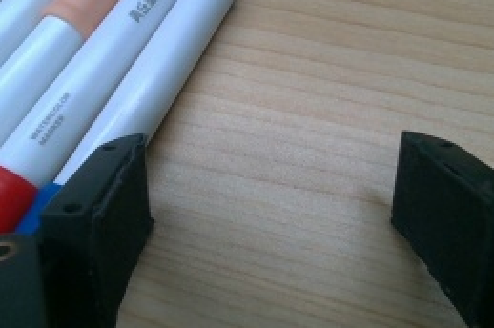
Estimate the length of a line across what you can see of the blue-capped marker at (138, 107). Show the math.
Physical span ≈ 1.4 cm
Opposite edges: (115, 91), (159, 122)
Apparent span = √((159 − 115)² + (122 − 91)²) = 54 px
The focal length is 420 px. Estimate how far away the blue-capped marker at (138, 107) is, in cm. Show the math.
Depth = focal length × physical span / apparent span = 420 × 1.4 / 54 = 10.9 cm
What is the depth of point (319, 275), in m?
0.098
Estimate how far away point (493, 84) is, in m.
0.126
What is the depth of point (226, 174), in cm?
11.2
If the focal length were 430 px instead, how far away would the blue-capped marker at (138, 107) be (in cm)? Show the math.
Depth = focal length × physical span / apparent span = 430 × 1.4 / 54 = 11.1 cm
